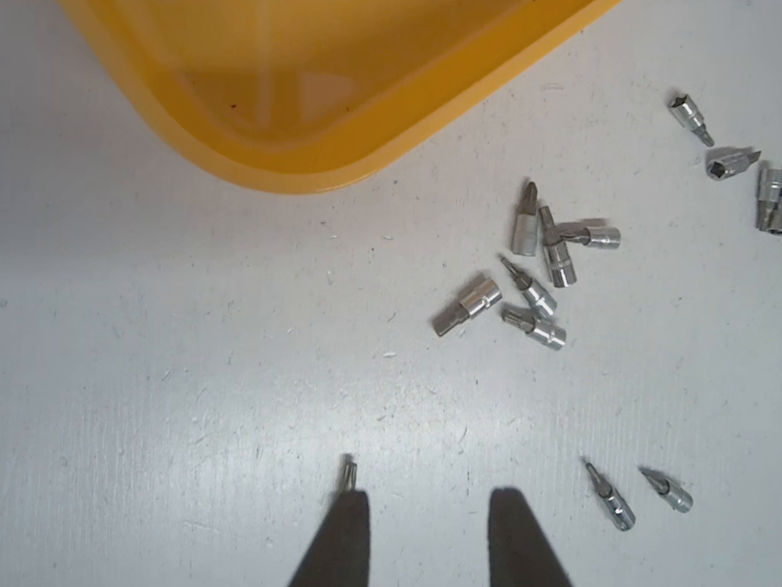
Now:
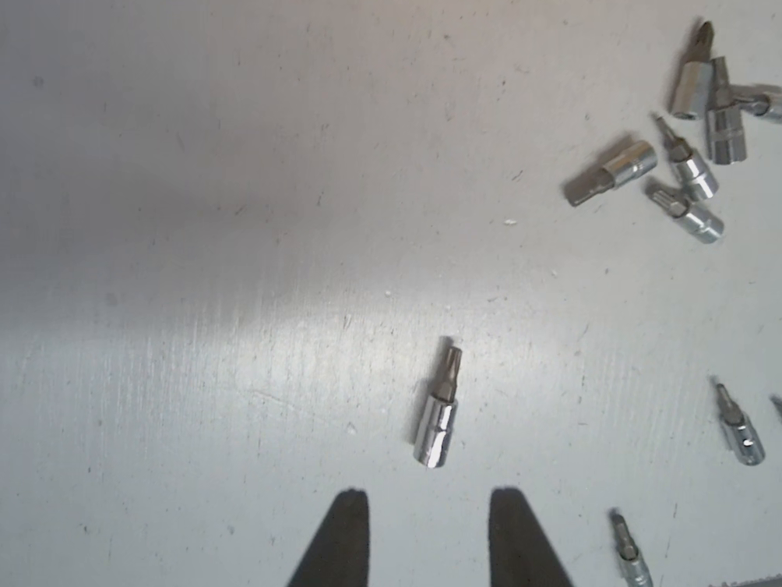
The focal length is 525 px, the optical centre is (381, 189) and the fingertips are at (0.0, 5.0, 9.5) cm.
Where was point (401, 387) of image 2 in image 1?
[310, 502]
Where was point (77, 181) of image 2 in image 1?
[33, 372]
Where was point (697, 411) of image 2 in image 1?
[574, 488]
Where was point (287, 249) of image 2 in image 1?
[205, 401]
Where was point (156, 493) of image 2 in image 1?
out of view
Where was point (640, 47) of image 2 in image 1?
[481, 206]
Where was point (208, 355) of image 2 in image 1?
[144, 496]
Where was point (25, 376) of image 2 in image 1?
out of view
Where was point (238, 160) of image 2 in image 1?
[162, 339]
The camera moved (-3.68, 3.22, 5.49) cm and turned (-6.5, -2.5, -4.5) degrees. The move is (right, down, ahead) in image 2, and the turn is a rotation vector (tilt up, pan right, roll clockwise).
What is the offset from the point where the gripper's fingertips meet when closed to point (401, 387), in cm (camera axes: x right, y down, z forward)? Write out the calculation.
Same point in image 1: (310, 502)
Lens distortion: small
With the camera's turn undone = (310, 502) rotated by (6.5, 2.5, 4.5) degrees = (316, 420)
Shift in x = 316 - 401 = -85 px
Pixels from centre = 316 - 381 = -65 px
Depth = (focal length * move right - pixels from centre * move ahead) / shift = (525 * (-3.68) - (-65) * 5.49) / (-85) = (-1932 - (-356.85)) / (-85) = -1575.15 / (-85) = 18.5 cm
Right of the camera ~ 0.7 cm
Down from the camera ~ 6.5 cm
Offset = (right, down, depth) - fingertips = (0.7, 6.5, 18.5) - (0.0, 5.0, 9.5) = (0.7, 1.5, 9.0) cm
Would the fingertips close on that exact spot? no
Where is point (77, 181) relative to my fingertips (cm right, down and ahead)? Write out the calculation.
Same point in image 1: (33, 372)
Lens distortion: small, but non-square pixels can throw off triangulation
Depth ~ 14.8 cm
Right of the camera = (x - centre x) * depth / focal length = (77 - 381) * 14.8 / 525 = -8.6 cm
Down from the camera = (y - centre y) * depth / focal length = (181 - 189) * 14.8 / 525 = -0.2 cm
Offset = (right, down, depth) - fingertips = (-8.6, -0.2, 14.8) - (0.0, 5.0, 9.5) = (-8.6, -5.2, 5.3) cm
Would the fingertips close on that exact spot? no
